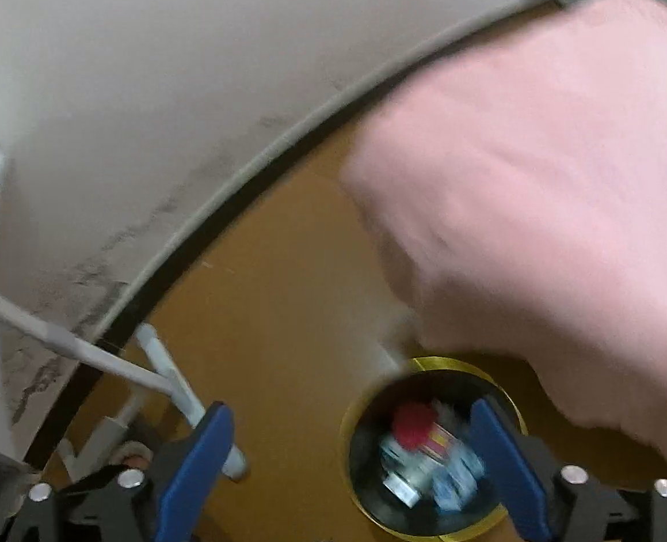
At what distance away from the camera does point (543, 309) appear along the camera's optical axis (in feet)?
1.034

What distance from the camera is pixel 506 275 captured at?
336 millimetres

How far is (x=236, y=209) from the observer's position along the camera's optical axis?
3.428 ft

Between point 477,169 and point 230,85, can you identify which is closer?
point 477,169

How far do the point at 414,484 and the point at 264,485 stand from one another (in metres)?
0.361

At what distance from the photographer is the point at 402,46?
3.588ft

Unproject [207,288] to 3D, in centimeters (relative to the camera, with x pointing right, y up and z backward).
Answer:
(-35.8, -4.5, -96.6)

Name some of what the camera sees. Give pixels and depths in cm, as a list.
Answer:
- trash (422, 455): 52.2 cm

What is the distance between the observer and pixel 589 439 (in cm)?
51.1

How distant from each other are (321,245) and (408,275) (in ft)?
1.654

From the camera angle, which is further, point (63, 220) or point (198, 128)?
point (198, 128)

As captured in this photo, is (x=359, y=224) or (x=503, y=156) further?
(x=359, y=224)

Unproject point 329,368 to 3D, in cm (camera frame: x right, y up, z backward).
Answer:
(-1.0, -21.8, -77.6)

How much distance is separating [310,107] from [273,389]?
2.695 feet

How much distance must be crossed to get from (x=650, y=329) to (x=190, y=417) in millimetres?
899

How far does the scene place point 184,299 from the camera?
970 mm

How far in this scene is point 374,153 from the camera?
46.1 centimetres

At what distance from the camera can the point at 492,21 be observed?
1.332m
